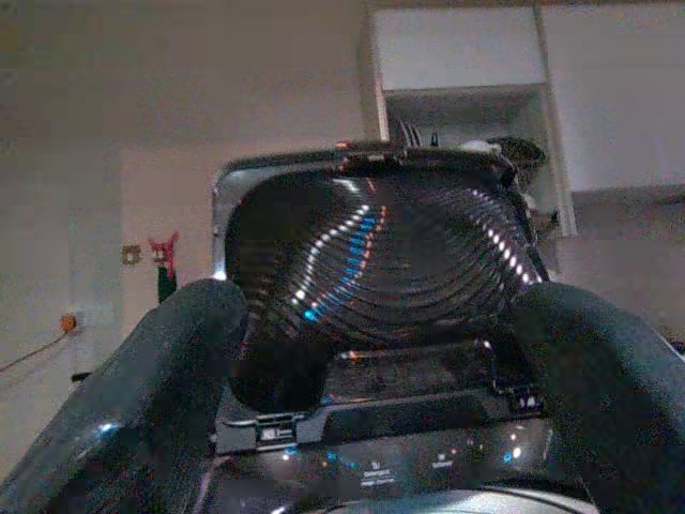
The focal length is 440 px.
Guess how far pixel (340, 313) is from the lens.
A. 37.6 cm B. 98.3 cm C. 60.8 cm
C
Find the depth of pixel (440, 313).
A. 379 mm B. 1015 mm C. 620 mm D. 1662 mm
C
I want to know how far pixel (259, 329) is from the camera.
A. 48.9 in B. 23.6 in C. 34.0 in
B
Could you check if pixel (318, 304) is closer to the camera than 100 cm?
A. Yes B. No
A
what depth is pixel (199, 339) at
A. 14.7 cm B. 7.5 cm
B
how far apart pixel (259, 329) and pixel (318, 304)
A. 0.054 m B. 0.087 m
B
